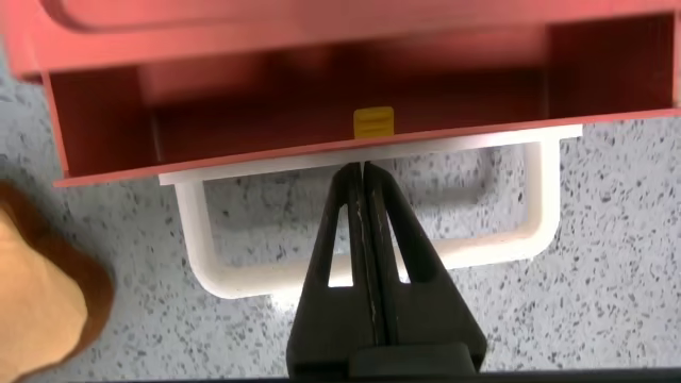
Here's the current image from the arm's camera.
How far does the camera sit from the drawer at pixel <318, 73>? I need it in millimetres. Answer in JSON.
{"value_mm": 149}

Can you tell if the point at <142, 283> is closer to the camera than the point at <433, 51>? Answer in JSON.
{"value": false}

Please determine how far apart the drawer at pixel <318, 73> and the point at <142, 283> are. I need it in millimetres. Answer in JSON.
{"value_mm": 135}

